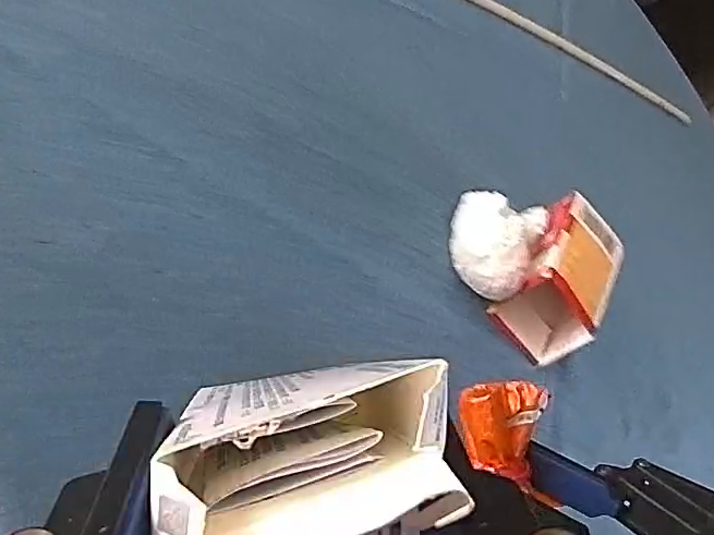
Q: Across, is the white tissue at (493, 244) bigger than 23 mm?
A: Yes
Q: The white tissue at (493, 244) is how far from the camera in mm? Tell me briefly.
A: Roughly 318 mm from the viewpoint.
Q: how far between the white carton at (281, 476) and the white tissue at (493, 244)
Measure in mm. Tell me briefly.
A: Roughly 252 mm.
